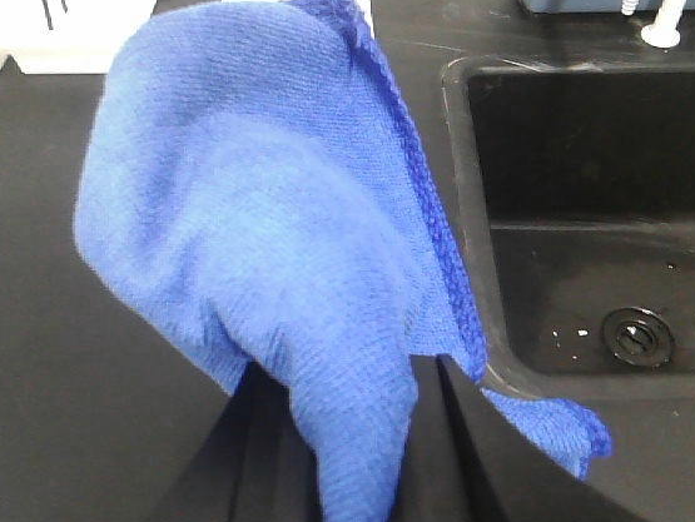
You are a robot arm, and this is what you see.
[request] How big is the depth gap between the spot at [497, 212] and the spot at [271, 250]? Give it in m. Round it. Format: JSON
[reply] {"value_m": 0.77}
[request] Report the depth value at the spot at [36, 4]. Give it in m. Round it. Format: JSON
[reply] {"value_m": 0.71}
[request] Estimate how far from the lens the spot at [655, 417] is. Give it in m. Round it. Format: JSON
[reply] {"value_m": 0.46}
[request] the depth at the spot at [190, 233]? Give it in m. Round it. Format: JSON
[reply] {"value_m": 0.11}
